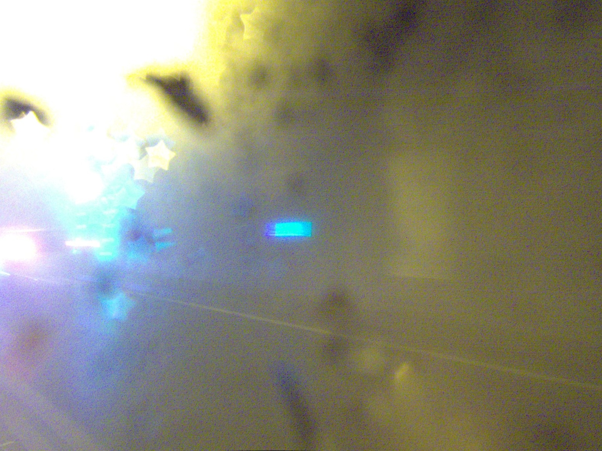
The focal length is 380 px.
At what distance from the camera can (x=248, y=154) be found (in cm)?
870

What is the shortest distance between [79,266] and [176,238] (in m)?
3.95

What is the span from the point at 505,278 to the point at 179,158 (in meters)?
8.20

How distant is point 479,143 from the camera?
5789 mm

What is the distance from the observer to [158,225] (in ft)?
36.5

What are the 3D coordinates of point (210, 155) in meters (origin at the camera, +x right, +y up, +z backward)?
(-2.34, 1.75, -9.48)

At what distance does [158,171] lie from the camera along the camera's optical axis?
1088 cm

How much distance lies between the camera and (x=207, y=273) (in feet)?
30.8

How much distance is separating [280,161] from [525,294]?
4951 mm

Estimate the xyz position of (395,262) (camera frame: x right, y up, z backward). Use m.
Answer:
(1.59, -0.60, -6.51)

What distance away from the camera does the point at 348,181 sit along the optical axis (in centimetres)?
713

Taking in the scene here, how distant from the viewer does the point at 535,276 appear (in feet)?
17.6

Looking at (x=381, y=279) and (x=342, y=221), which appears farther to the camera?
(x=342, y=221)

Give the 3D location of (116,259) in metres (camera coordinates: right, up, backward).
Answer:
(-3.62, -0.65, -7.12)

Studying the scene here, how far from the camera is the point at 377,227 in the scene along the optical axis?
22.4ft

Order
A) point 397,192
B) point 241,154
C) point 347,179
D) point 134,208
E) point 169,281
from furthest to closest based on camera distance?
point 134,208 → point 169,281 → point 241,154 → point 347,179 → point 397,192

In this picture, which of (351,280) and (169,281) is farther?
(169,281)

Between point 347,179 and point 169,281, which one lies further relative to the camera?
point 169,281

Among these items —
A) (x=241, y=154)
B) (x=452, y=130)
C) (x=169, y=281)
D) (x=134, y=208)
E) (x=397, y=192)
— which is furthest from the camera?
(x=134, y=208)

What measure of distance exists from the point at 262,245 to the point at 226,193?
5.86 ft

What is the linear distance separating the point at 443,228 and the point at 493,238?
732 millimetres

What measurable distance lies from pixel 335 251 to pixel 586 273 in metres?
3.73

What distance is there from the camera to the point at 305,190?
305 inches
